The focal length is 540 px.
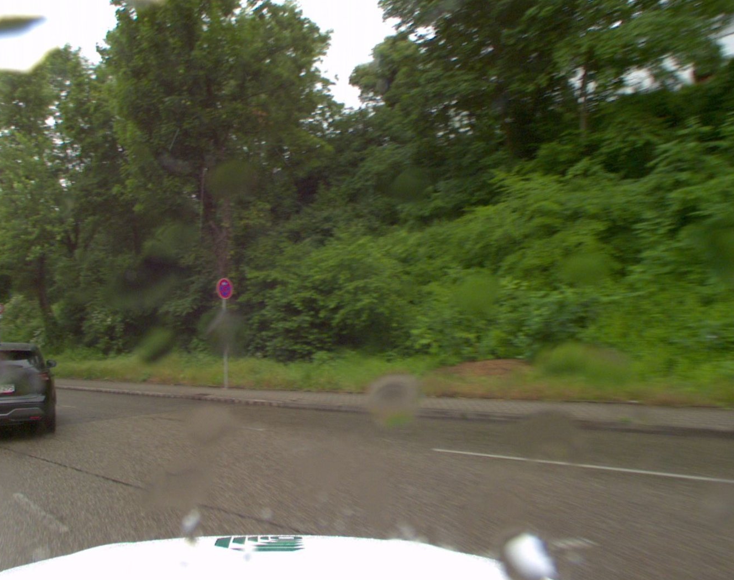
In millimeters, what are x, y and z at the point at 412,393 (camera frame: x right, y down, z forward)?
(908, 2369, 12659)

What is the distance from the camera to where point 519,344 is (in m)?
14.6

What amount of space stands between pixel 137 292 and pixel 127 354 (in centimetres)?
334

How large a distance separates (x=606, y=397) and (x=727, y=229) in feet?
28.4

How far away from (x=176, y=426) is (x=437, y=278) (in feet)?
42.2

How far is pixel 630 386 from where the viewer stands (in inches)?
449

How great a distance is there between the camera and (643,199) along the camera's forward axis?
1772 centimetres

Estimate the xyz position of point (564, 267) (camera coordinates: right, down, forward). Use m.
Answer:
(5.43, -0.56, 17.28)

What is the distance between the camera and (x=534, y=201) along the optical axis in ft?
59.7

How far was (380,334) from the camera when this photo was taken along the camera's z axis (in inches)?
679

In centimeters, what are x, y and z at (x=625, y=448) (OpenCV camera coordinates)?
(315, 201, 755)

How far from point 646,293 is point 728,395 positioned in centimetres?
554

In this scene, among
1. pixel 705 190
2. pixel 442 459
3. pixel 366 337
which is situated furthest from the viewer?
pixel 366 337

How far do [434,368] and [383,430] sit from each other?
22.2ft

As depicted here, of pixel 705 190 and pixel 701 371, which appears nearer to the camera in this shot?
pixel 701 371

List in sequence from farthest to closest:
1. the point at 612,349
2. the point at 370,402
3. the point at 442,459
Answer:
the point at 612,349 → the point at 370,402 → the point at 442,459

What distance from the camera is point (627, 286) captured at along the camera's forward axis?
15.2 m

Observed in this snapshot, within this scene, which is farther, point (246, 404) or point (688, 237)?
point (688, 237)

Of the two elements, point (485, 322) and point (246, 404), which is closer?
point (246, 404)

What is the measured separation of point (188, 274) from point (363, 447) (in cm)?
1818

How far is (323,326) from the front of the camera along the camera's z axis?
2053 centimetres

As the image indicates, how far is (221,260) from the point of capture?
1967 centimetres

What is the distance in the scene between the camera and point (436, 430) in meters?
8.88
